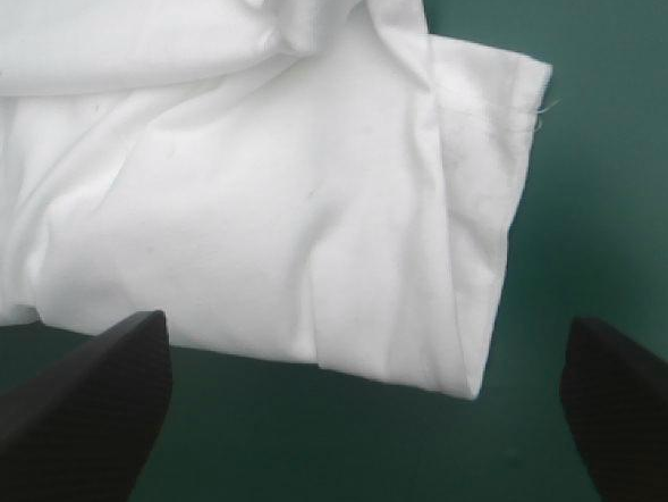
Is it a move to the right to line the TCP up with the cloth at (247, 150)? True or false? false
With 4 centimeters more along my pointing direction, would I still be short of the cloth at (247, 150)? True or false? true
